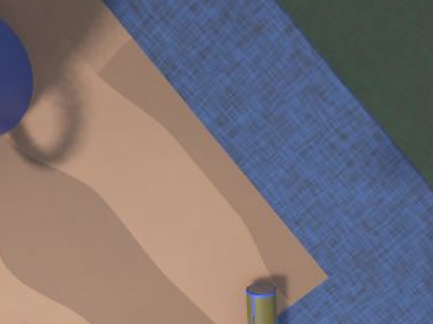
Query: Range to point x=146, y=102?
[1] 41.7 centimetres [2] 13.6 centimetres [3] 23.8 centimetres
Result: [3] 23.8 centimetres
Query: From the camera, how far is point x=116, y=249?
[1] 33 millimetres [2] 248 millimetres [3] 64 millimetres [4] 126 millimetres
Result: [2] 248 millimetres
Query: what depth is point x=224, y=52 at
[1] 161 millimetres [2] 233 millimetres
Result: [2] 233 millimetres
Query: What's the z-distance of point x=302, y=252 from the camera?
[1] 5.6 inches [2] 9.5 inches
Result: [2] 9.5 inches
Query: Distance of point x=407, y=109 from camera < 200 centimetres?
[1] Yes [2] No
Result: [1] Yes
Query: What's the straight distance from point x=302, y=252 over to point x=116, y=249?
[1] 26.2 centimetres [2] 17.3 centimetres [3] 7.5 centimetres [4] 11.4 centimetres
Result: [4] 11.4 centimetres
